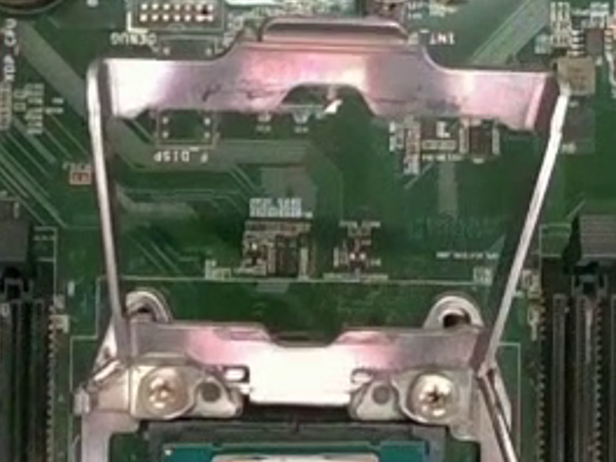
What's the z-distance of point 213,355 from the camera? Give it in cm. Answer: approx. 16.2 centimeters
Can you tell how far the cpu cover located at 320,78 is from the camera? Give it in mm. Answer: approx. 165 millimeters
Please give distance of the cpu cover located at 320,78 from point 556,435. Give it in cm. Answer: approx. 7.5 centimeters
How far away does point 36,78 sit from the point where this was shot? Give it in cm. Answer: approx. 16.4 centimeters
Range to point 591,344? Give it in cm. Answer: approx. 16.6 centimeters
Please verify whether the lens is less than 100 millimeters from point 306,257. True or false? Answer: false
